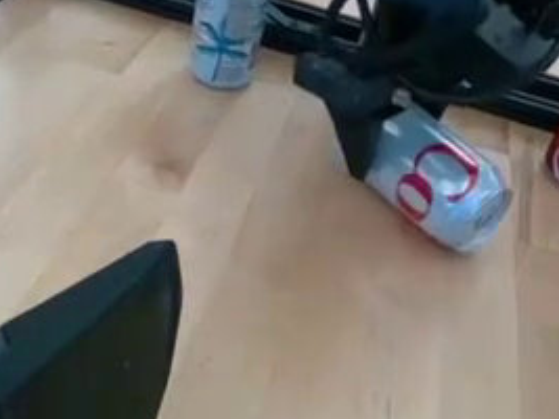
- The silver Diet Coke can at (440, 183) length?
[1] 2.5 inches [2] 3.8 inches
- 2
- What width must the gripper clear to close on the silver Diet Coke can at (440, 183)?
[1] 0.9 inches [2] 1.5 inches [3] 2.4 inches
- 3
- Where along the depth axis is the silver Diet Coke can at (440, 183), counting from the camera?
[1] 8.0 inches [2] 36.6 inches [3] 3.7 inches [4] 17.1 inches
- 4
